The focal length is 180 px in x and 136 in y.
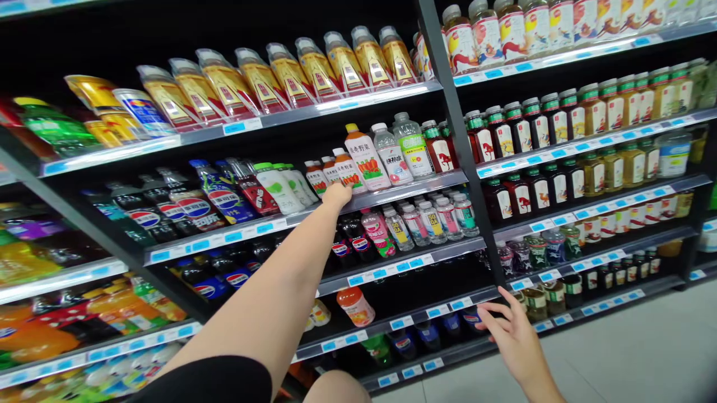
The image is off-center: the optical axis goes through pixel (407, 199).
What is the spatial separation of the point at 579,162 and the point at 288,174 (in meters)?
1.03

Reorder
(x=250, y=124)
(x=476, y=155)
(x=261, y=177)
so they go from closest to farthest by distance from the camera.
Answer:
(x=250, y=124) < (x=261, y=177) < (x=476, y=155)

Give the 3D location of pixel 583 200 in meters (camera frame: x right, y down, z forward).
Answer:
(0.669, 0.005, 0.679)

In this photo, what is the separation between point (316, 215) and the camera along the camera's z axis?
329 millimetres

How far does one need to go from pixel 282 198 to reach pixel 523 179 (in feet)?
2.50

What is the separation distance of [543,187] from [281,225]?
2.725ft

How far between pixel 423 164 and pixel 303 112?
32.1 cm

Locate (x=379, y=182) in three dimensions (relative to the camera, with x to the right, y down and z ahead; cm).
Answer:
(-8.1, -6.3, 51.0)

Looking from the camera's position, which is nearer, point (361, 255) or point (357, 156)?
point (357, 156)

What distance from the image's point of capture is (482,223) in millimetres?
557

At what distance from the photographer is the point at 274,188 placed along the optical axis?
1.550ft

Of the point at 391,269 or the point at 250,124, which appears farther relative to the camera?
the point at 391,269

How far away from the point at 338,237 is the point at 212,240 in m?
0.31

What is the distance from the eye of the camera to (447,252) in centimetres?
57.4

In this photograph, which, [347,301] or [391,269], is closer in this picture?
[391,269]

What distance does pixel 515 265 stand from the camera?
702 mm

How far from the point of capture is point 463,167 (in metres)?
0.49

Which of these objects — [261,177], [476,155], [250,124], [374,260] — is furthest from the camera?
[374,260]

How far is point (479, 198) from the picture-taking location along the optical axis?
20.50 inches

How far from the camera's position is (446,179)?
21.34 inches

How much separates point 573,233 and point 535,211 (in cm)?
18.9

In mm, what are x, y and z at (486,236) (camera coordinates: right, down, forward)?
(251, 157, 572)

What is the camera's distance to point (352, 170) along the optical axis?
504mm
